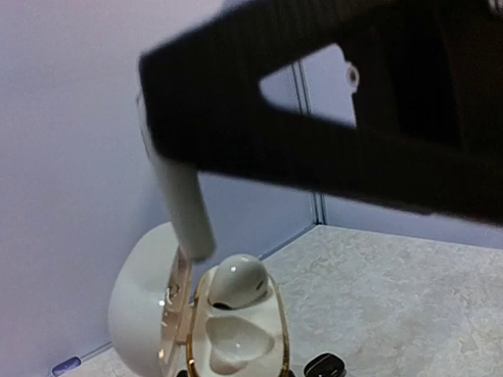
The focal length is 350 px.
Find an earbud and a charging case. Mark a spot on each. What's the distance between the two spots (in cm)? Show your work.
Earbud: at (240, 280), depth: about 8.6 cm
Charging case: at (235, 348), depth: about 7.1 cm
Offset across the image: about 1.2 cm
Depth offset = 8.6 - 7.1 = 1.5 cm
Distance = sqrt(offset across the image^2 + depth offset^2) = sqrt(1.2^2 + 1.5^2) = 1.9 cm
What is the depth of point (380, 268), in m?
0.675
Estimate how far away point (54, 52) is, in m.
0.508
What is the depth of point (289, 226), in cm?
95.1
